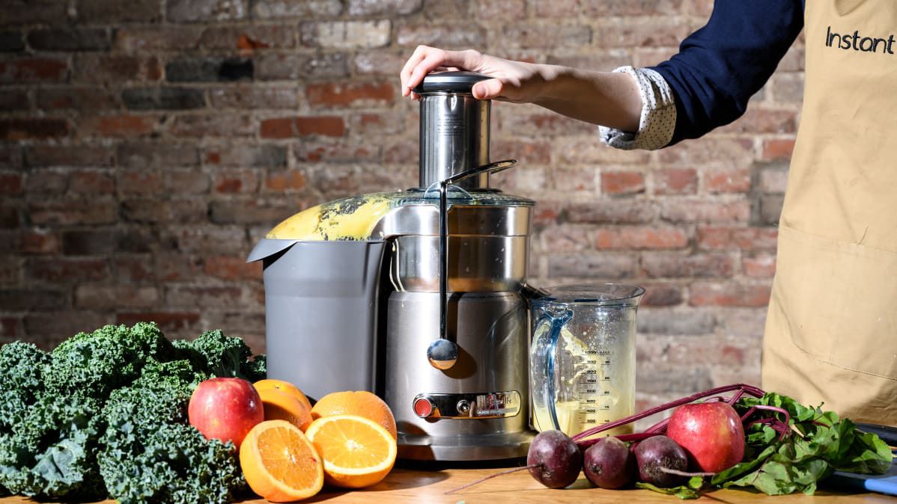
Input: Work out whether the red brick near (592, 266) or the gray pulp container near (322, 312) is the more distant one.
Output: the red brick
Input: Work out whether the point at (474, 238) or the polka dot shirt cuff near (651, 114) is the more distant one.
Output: the polka dot shirt cuff near (651, 114)
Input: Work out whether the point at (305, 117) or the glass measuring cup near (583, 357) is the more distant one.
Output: the point at (305, 117)
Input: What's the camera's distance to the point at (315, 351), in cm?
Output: about 149.8 centimetres
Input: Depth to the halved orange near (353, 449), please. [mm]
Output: about 1358 millimetres
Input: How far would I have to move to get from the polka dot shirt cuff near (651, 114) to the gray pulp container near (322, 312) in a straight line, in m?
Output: about 0.552 metres
